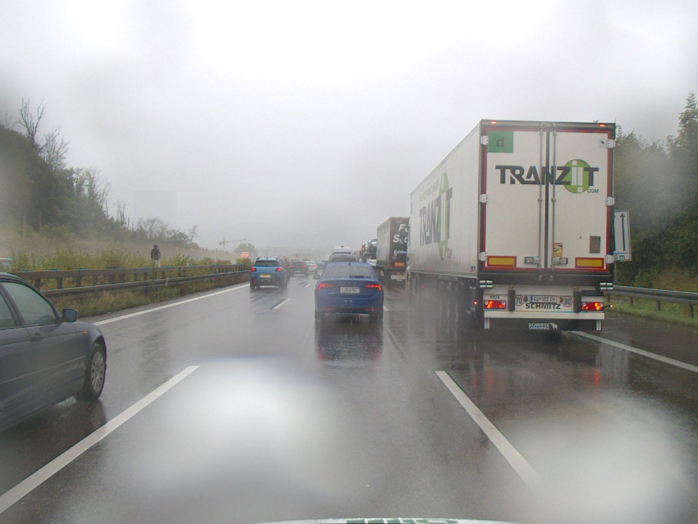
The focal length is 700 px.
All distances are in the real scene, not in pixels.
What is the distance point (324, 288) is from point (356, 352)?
165 cm

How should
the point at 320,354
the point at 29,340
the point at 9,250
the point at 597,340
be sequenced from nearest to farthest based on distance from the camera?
1. the point at 29,340
2. the point at 320,354
3. the point at 9,250
4. the point at 597,340

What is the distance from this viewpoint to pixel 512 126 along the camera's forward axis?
43.2 feet

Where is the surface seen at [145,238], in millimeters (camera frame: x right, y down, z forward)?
(-8834, -959, 30788)

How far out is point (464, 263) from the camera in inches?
522

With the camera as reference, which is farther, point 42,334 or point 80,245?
point 80,245

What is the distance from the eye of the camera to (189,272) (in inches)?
1243

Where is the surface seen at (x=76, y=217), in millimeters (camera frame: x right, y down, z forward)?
(-11460, -1771, 29905)

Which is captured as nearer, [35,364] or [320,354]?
[35,364]

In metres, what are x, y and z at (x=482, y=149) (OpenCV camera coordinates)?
(2.51, -2.01, 13.16)

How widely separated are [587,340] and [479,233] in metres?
17.9

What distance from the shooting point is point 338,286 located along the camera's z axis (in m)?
17.0

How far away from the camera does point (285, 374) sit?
9.57 m

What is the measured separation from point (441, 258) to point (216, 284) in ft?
84.7

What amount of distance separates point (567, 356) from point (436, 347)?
1760cm

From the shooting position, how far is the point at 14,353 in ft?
18.3

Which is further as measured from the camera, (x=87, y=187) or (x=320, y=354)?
(x=87, y=187)

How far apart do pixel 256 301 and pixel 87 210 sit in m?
9.64

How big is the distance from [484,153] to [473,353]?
3582 mm

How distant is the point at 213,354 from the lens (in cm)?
3125

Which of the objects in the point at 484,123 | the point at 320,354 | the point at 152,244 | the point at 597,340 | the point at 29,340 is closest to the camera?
the point at 29,340

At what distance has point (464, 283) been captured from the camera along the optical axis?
43.6 ft

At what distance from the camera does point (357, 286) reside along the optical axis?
1707 centimetres
